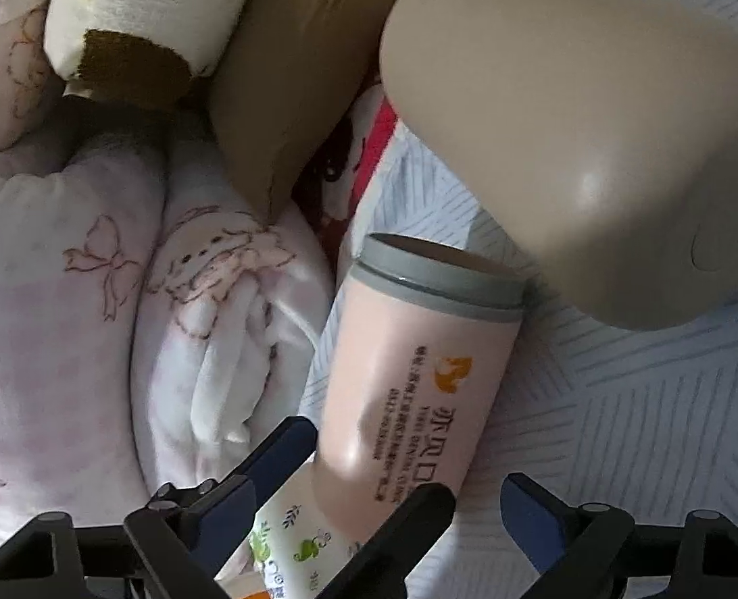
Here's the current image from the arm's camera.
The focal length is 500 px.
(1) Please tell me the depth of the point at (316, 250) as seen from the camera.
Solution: approximately 0.335 m
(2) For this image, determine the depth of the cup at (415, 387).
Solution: approximately 0.150 m
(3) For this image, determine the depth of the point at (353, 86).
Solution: approximately 0.345 m
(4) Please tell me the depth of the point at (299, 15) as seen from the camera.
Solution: approximately 0.298 m
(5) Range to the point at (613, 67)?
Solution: approximately 0.070 m
